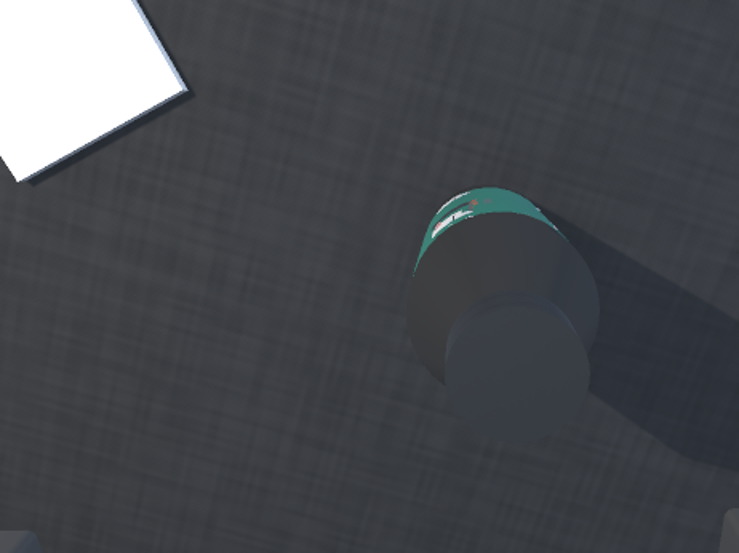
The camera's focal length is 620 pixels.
> Compute the distance between the fingertips and the tile near (50, 63). Give it in cm.
Close to 24.8 cm.
> Compute the distance between the fingertips and the point at (319, 464). Give it in cm.
Close to 21.3 cm.
